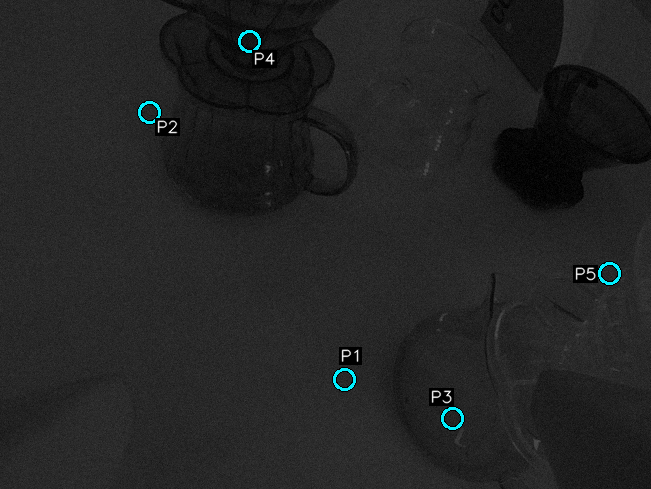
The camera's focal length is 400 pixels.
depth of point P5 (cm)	35.4
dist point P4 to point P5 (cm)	35.5
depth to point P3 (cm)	25.8
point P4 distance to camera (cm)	18.9
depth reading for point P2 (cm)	31.3
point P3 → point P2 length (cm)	31.4
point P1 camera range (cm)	25.4
